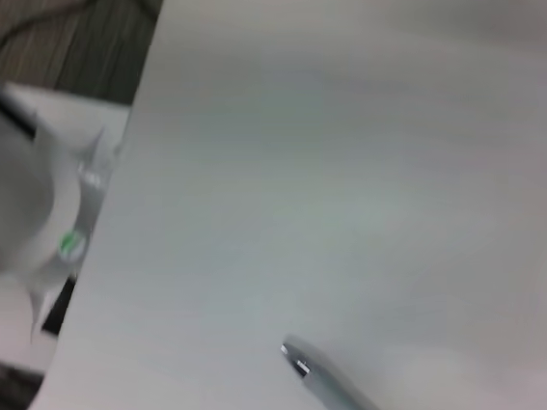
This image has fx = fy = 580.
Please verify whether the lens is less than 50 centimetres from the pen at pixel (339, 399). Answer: Yes
